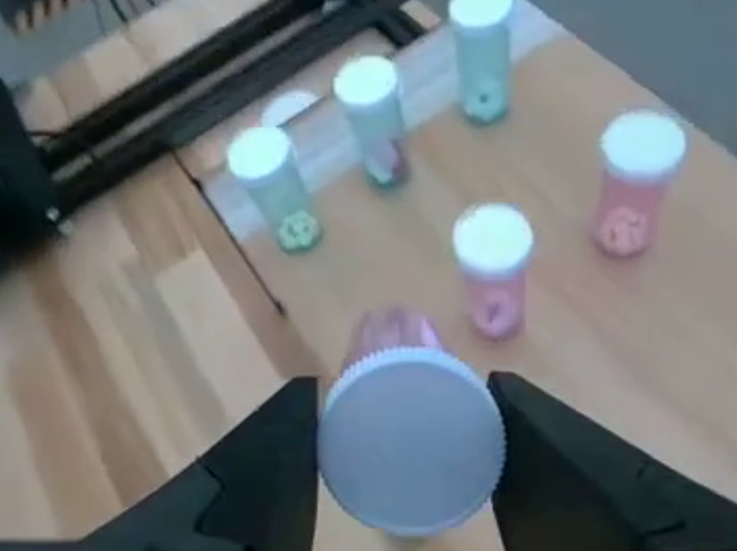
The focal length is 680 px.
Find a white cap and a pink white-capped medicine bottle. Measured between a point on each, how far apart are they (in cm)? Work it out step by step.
White cap: at (412, 439), depth ≈ 9.2 cm
Pink white-capped medicine bottle: at (489, 234), depth ≈ 22.5 cm
Difference across the image ≈ 5.6 cm
Depth difference = 22.5 - 9.2 = 13.3 cm
Distance = sqrt(difference across the image^2 + depth difference^2) = sqrt(5.6^2 + 13.3^2) = 14.4 cm
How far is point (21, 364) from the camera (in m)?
0.499
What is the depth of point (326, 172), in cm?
32.8
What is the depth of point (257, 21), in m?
0.586
